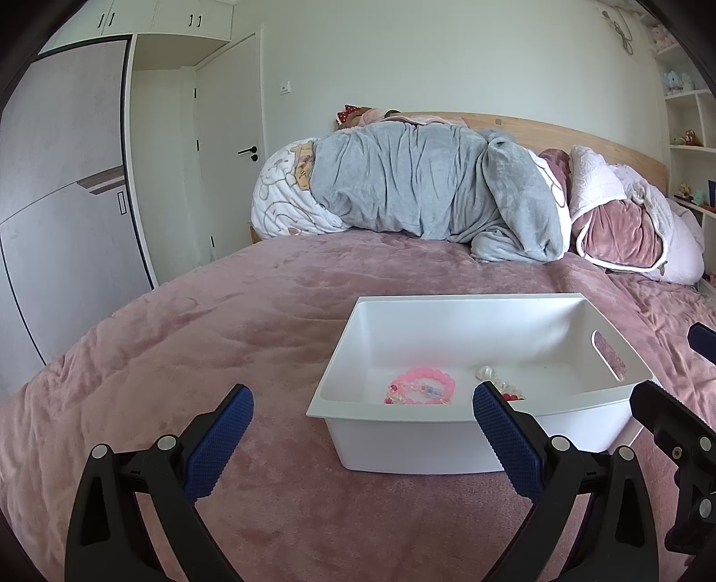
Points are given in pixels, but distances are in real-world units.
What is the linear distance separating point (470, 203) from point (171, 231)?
2316 millimetres

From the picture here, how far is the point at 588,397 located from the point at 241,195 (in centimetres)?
227.2

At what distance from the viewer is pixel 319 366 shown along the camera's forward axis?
0.363m

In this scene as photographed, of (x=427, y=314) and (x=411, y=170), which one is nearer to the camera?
(x=427, y=314)

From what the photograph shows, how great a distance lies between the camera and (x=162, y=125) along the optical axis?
57.00 inches

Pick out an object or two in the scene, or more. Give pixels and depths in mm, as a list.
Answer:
- white bin [452, 441]: 170 mm
- pink bedspread [224, 340]: 401 mm

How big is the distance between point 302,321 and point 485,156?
702 mm

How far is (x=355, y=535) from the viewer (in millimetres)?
162

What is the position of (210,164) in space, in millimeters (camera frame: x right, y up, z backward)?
(-1289, 1238, -1863)

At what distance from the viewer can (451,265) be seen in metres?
0.647

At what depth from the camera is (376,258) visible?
71.5 cm

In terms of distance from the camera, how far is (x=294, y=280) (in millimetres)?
604

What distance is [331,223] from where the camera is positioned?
0.912 metres

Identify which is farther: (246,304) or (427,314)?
(246,304)

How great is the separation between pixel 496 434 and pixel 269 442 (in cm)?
23.1

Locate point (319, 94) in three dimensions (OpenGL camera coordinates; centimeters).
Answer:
(-24.8, 129.5, -127.3)

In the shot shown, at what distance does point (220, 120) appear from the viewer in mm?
1620

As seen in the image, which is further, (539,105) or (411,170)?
(539,105)
